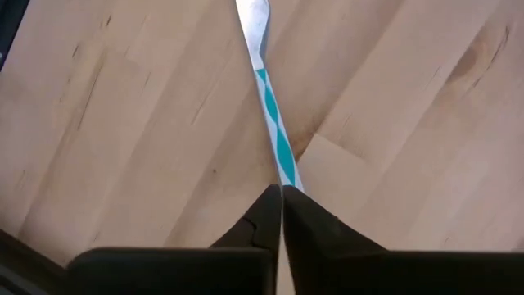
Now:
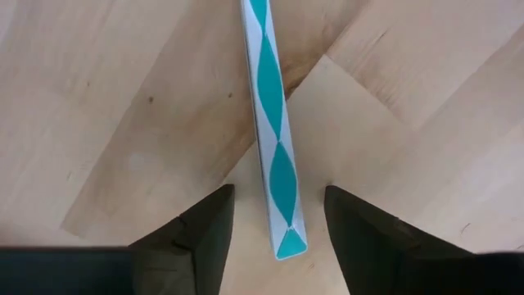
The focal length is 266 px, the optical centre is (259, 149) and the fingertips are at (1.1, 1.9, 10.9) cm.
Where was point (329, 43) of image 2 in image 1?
[317, 126]
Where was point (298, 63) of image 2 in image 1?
[300, 140]
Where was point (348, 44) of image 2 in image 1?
[331, 122]
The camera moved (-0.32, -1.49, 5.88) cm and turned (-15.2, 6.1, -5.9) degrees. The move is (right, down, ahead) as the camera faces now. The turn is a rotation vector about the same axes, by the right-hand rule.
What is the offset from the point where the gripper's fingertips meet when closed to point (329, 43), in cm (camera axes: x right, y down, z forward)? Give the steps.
Match in image 1: (317, 126)
Lens distortion: small
Corrected for the turn = (317, 126) rotated by (15.2, -6.1, 5.9) degrees = (296, 58)
Shift in x = 296 − 329 = -33 px
Pixels from centre = 296 − 259 = 37 px
Depth = (focal length × move right − pixels from centre × move ahead) ÷ shift = (266 × (-0.32) − 37 × 5.88) ÷ (-33) = (-85.12 − 217.56) ÷ (-33) = -302.68 ÷ (-33) = 9.2 cm
Right of the camera = (x − centre x) × depth ÷ focal length = (329 − 259) × 9.2 ÷ 266 = 2.4 cm
Down from the camera = (y − centre y) × depth ÷ focal length = (43 − 149) × 9.2 ÷ 266 = -3.7 cm
From the fingertips = (right, down, depth) − fingertips = (2.4, -3.7, 9.2) − (1.1, 1.9, 10.9) = (1.3, -5.6, -1.7) cm
If I closed now, would that point be between the fingertips? no
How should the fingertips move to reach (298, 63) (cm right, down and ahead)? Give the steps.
Match in image 1: (300, 140)
Lens distortion: small
Corrected for the turn = (300, 140) rotated by (15.2, -6.1, 5.9) degrees = (277, 71)
Shift in x = 277 − 298 = -21 px
Pixels from centre = 277 − 259 = 18 px
Depth = (focal length × move right − pixels from centre × move ahead) ÷ shift = (266 × (-0.32) − 18 × 5.88) ÷ (-21) = (-85.12 − 105.84) ÷ (-21) = -190.96 ÷ (-21) = 9.1 cm
Right of the camera = (x − centre x) × depth ÷ focal length = (298 − 259) × 9.1 ÷ 266 = 1.3 cm
Down from the camera = (y − centre y) × depth ÷ focal length = (63 − 149) × 9.1 ÷ 266 = -2.9 cm
From the fingertips = (right, down, depth) − fingertips = (1.3, -2.9, 9.1) − (1.1, 1.9, 10.9) = (0.2, -4.8, -1.8) cm
If I closed now, would that point be between the fingertips? no
